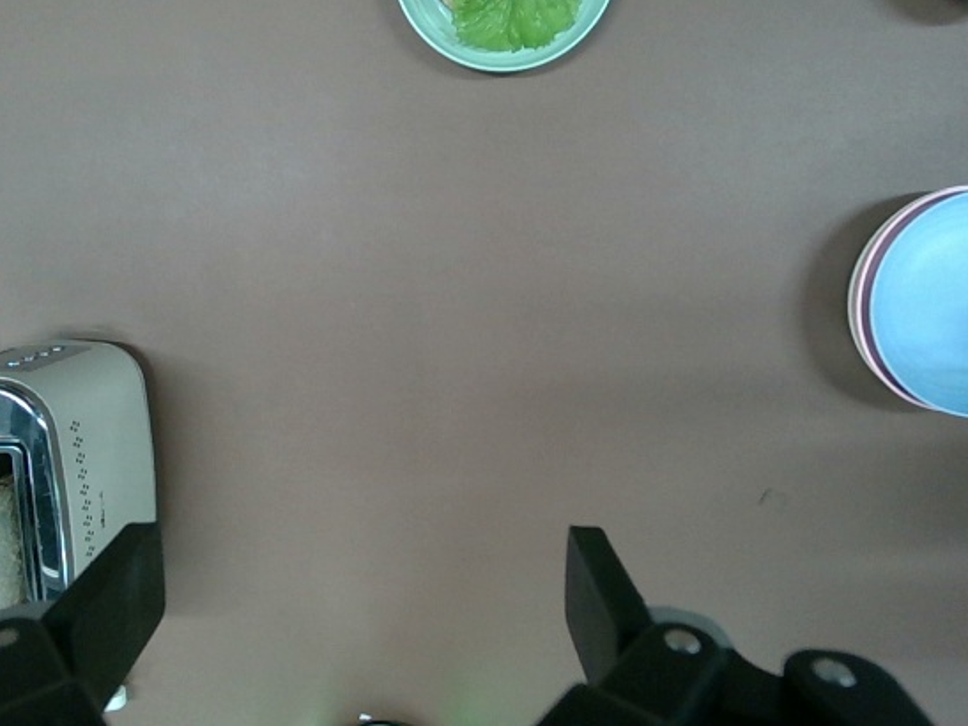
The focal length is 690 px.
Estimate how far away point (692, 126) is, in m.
0.626
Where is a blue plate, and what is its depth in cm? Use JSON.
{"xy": [919, 296], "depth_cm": 61.0}
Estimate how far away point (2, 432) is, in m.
0.508
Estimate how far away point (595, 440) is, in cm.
66.8
